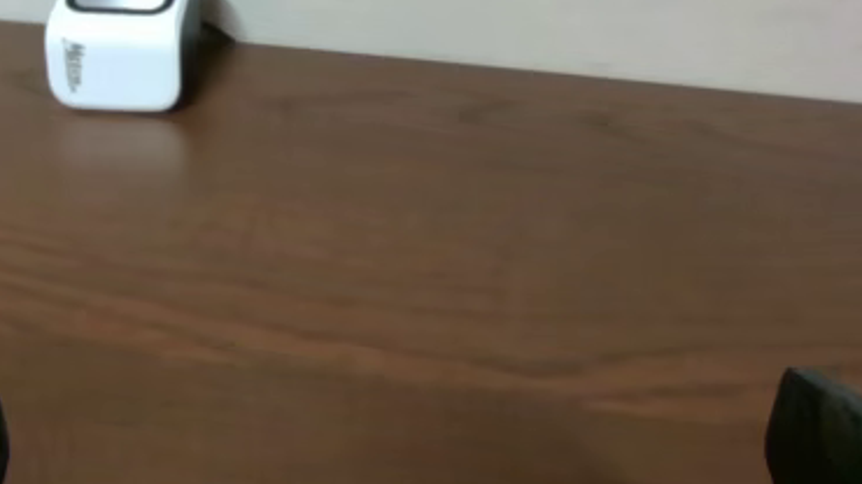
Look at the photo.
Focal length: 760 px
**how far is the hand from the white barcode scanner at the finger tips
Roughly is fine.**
439 mm.

